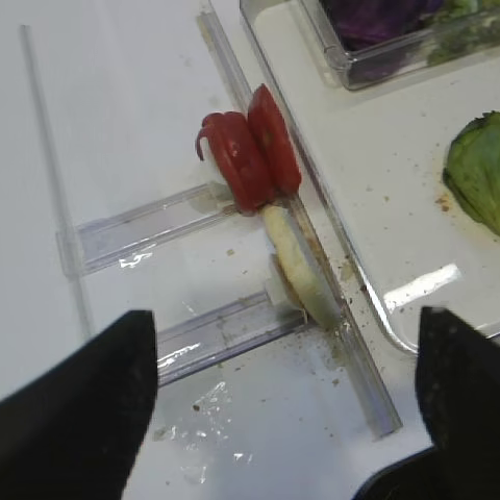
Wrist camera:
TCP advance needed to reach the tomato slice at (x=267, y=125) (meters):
0.258
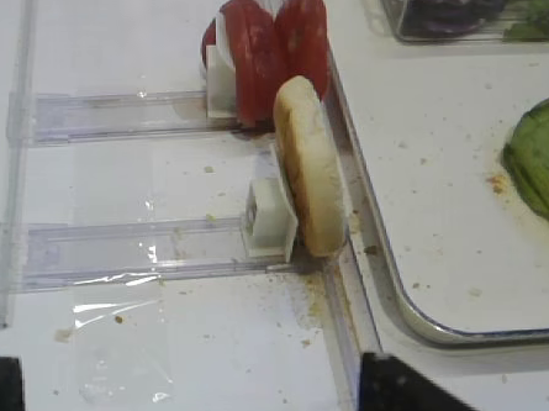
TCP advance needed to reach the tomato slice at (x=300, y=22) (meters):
0.265
